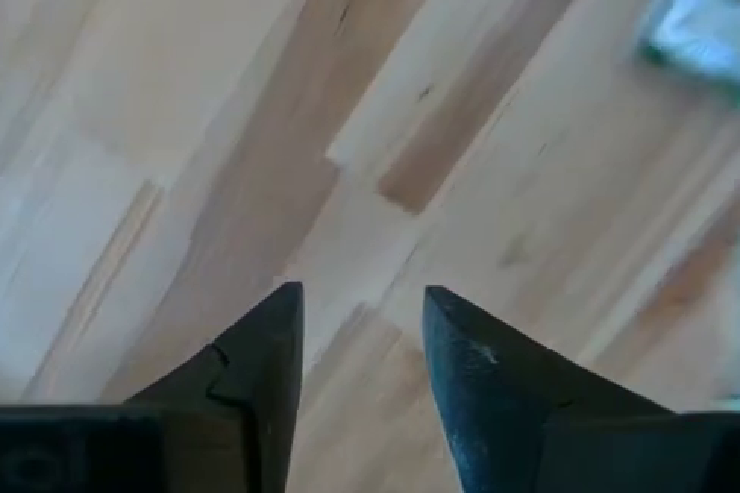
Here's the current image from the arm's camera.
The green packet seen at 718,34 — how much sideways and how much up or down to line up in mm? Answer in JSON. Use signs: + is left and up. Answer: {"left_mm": -128, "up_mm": 60}
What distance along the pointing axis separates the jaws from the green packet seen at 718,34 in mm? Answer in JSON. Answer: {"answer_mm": 88}
